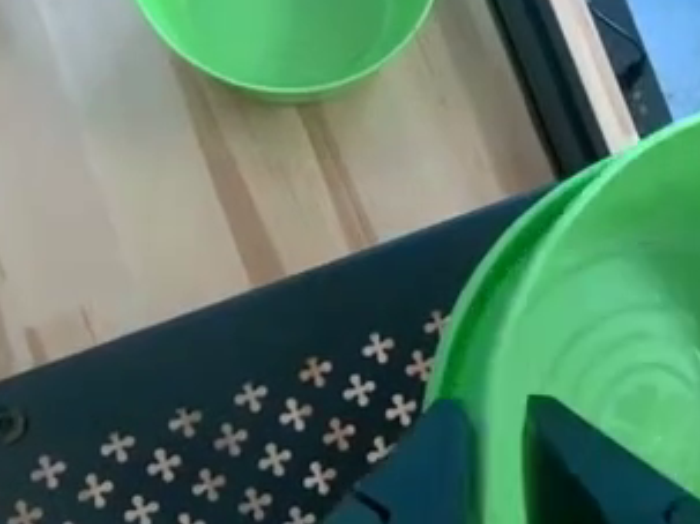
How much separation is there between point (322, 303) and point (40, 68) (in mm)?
210

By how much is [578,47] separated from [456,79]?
0.058 metres

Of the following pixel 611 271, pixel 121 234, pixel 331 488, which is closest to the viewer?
pixel 611 271

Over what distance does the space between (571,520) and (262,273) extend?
0.256 m

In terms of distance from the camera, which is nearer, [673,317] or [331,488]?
[673,317]

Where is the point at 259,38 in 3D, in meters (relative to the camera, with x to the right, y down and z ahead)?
(-0.038, -0.097, 0.334)

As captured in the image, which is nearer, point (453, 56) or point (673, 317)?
point (673, 317)

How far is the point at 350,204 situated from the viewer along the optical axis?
1.078ft

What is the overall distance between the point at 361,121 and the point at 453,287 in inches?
6.47

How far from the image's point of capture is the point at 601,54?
1.139 ft

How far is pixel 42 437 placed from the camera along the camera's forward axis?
0.178 meters

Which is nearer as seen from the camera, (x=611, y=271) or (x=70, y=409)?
(x=611, y=271)

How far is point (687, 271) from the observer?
0.468 feet

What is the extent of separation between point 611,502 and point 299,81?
0.286 meters

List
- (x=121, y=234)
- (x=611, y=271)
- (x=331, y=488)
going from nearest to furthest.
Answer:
1. (x=611, y=271)
2. (x=331, y=488)
3. (x=121, y=234)

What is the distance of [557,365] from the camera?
13.8 cm

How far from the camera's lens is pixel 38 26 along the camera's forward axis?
13.14 inches

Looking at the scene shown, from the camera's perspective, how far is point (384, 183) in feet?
1.084

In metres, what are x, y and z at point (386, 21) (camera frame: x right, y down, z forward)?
(0.017, -0.104, 0.328)

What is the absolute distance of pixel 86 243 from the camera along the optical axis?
321 millimetres

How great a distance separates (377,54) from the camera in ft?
1.032

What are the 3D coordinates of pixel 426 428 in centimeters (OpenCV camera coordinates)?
(1.0, 2.0, 9.0)

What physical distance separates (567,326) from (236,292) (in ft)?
0.664
